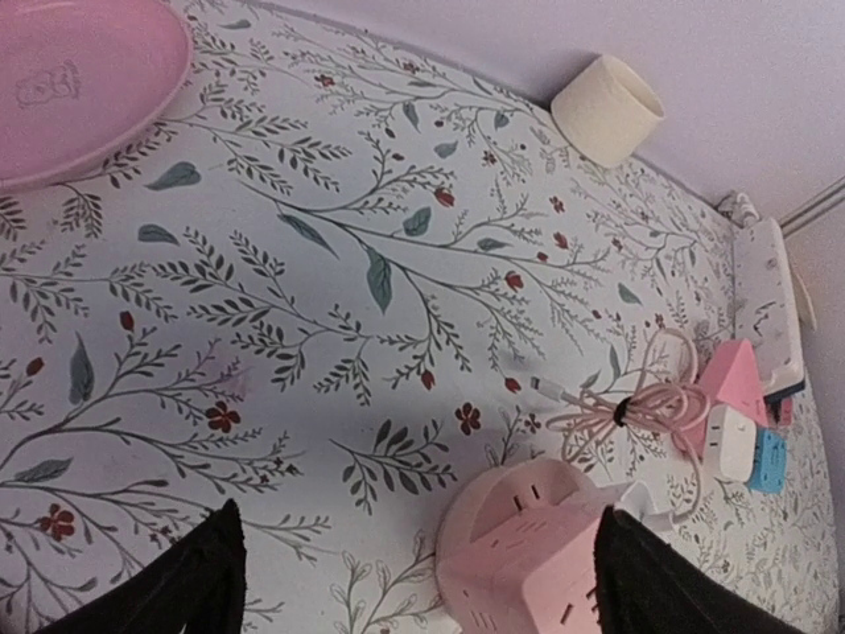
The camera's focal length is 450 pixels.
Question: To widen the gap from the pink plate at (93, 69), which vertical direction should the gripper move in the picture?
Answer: down

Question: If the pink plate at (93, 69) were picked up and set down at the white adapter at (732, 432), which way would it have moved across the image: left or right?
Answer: right

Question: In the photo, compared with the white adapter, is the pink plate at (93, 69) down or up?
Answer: up

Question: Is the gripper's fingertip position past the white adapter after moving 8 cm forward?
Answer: no

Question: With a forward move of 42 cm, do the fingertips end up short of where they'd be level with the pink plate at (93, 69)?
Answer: no

